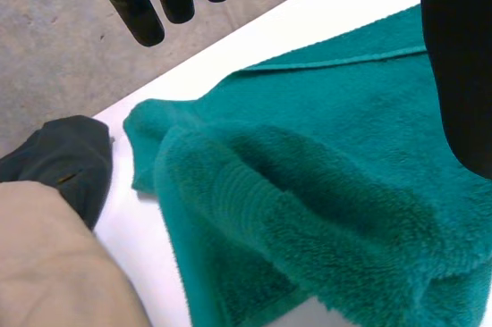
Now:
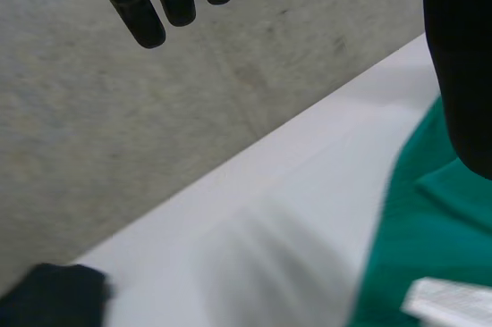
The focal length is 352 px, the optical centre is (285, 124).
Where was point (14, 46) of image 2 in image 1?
out of view
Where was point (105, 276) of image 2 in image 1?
[106, 125]
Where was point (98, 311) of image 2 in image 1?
[105, 144]
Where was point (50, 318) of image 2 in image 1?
[67, 145]
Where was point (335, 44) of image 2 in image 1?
out of view
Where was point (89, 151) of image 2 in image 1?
[78, 29]
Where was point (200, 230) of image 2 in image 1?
[185, 96]
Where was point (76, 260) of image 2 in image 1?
hidden
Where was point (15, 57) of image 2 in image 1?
out of view
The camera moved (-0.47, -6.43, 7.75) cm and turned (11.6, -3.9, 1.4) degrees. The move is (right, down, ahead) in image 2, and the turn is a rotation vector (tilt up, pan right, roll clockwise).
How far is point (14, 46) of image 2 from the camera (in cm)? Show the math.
Match in image 1: out of view, so can't triangulate
Depth by eye ≈ 44.1 cm
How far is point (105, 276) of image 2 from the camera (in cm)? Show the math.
Match in image 1: (106, 125)
Lens distortion: small
Corrected for the turn = (106, 125) rotated by (-11.6, 3.9, -1.4) degrees = (133, 200)
Disparity in y = 200 - 276 = -76 px
Pixels from centre = 200 - 124 = 76 px
Depth = (focal length * move down - pixels from centre * move ahead) / disparity = (352 * (-6.43) - 76 * 7.75) / (-76) = (-2263.36 - 589) / (-76) = -2852.36 / (-76) = 37.5 cm
